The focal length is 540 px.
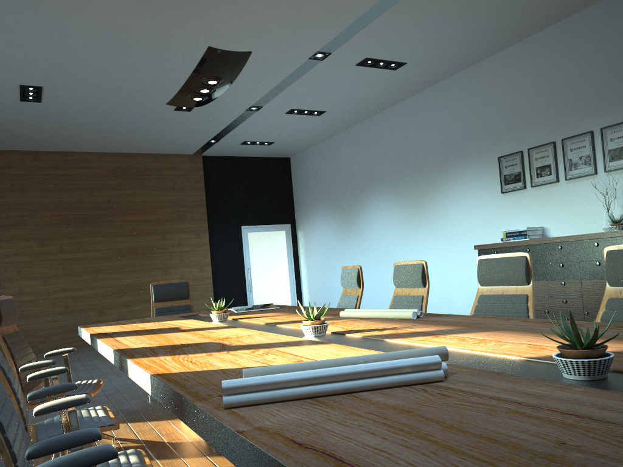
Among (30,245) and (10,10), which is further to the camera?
(30,245)

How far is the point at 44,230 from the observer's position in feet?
32.7

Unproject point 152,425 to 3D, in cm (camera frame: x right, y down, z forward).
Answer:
(-125, 132, 424)

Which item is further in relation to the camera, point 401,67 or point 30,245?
point 30,245

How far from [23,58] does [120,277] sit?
5.28 m

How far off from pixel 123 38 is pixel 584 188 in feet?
17.4

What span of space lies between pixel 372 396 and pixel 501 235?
20.6 feet

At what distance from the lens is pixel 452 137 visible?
25.7ft

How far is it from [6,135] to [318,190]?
5.81 metres

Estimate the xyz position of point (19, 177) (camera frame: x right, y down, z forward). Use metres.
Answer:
(-5.32, -1.48, 9.80)

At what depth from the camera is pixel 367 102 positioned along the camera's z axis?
28.6 ft

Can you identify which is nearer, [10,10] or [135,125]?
[10,10]

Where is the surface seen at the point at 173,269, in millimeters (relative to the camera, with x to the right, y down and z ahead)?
(-2831, 231, 11023)

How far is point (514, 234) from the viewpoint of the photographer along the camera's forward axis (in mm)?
6589

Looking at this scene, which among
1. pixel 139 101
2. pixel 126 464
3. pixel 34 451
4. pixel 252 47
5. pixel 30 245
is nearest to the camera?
pixel 34 451

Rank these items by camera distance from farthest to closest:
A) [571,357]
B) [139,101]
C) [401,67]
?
[139,101] → [401,67] → [571,357]

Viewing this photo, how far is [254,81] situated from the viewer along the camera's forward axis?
7.32 meters

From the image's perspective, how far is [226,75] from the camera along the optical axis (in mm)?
3816

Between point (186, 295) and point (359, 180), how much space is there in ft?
17.3

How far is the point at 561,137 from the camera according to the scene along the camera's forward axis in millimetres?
6283

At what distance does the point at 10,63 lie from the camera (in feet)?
19.9

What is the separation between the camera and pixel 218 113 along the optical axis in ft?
28.3

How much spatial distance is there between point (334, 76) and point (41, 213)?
612cm
